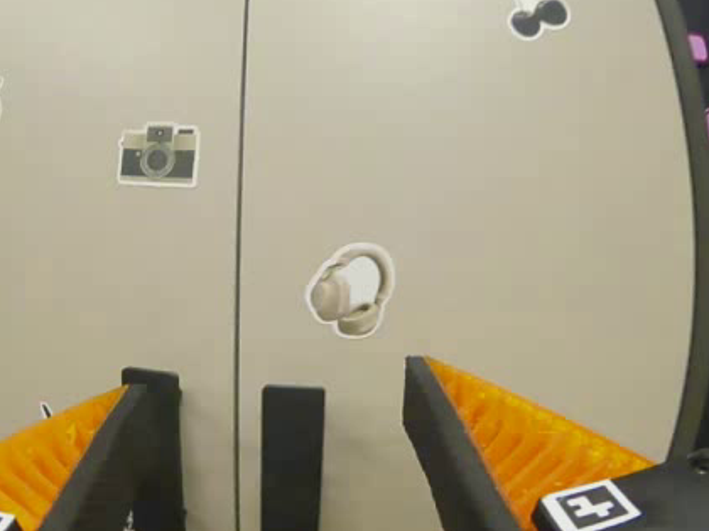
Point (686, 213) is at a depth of 27.1 cm.
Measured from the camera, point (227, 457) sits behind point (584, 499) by 21.0 cm.
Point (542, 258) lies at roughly 27.8 cm from the camera.
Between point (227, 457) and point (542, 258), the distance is 21.3 cm.
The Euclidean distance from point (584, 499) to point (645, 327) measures 22.7 cm.
